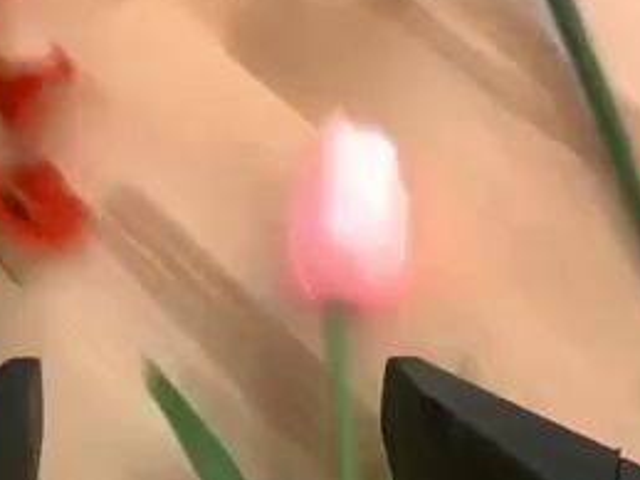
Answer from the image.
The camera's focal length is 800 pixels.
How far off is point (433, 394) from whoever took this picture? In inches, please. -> I'd say 3.9 inches.
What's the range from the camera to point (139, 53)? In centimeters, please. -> About 22.8 centimeters.
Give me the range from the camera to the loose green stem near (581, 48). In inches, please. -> Somewhere near 8.7 inches.
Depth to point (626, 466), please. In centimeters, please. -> The depth is 8.3 centimeters.
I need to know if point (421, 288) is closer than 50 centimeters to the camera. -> yes
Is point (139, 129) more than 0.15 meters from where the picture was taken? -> yes
